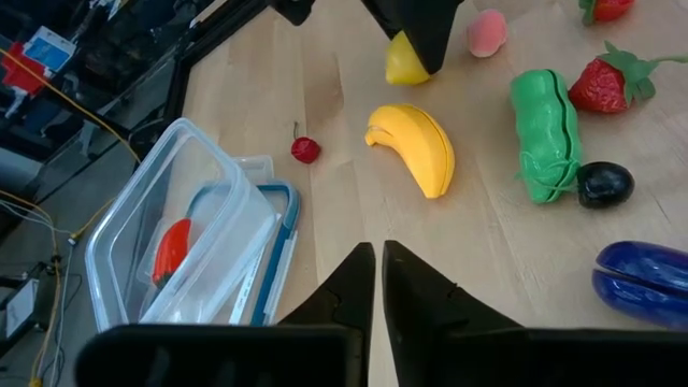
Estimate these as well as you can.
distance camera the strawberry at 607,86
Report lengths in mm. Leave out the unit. 190
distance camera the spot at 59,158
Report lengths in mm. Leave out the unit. 3769
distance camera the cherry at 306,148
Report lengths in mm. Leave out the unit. 323
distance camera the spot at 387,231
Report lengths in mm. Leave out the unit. 255
